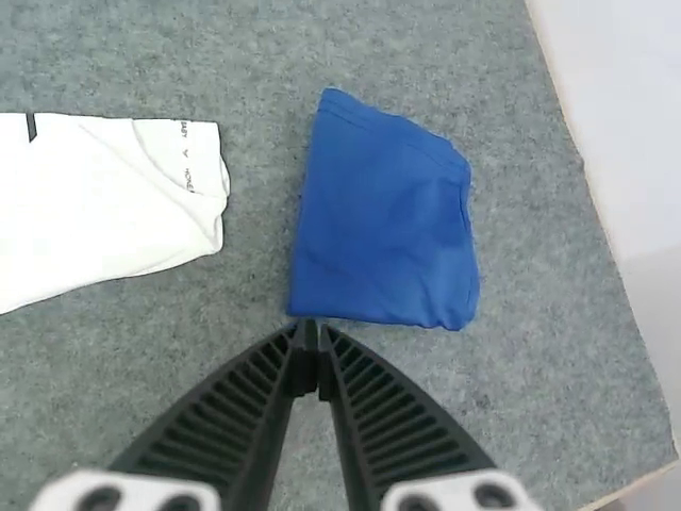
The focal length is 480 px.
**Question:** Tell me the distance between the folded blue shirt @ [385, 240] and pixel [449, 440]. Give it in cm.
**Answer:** Between the folded blue shirt @ [385, 240] and pixel [449, 440], the distance is 27.8cm.

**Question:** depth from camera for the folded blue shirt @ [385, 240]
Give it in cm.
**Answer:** The z-distance from the camera to the folded blue shirt @ [385, 240] is 36.1cm.

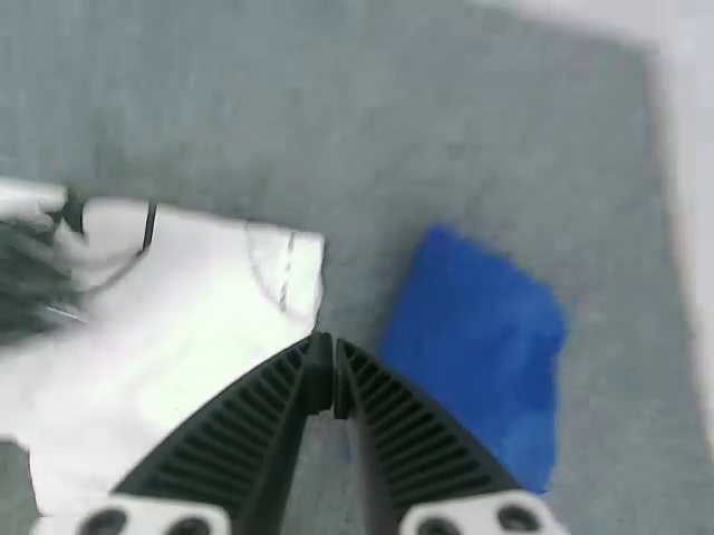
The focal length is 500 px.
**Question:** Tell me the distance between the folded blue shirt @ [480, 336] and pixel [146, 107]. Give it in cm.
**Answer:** Between the folded blue shirt @ [480, 336] and pixel [146, 107], the distance is 29.1cm.

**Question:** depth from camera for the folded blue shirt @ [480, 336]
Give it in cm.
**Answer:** The z-distance from the camera to the folded blue shirt @ [480, 336] is 37.6cm.

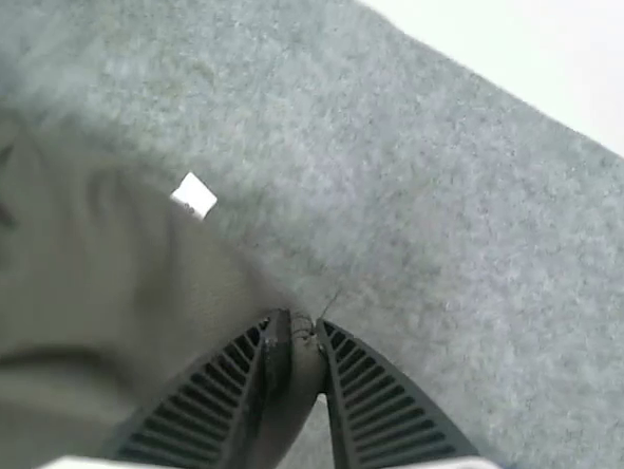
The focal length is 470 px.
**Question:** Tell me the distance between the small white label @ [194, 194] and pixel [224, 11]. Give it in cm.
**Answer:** Between the small white label @ [194, 194] and pixel [224, 11], the distance is 10.4cm.

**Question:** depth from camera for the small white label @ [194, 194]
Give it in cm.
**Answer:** The z-distance from the camera to the small white label @ [194, 194] is 23.3cm.

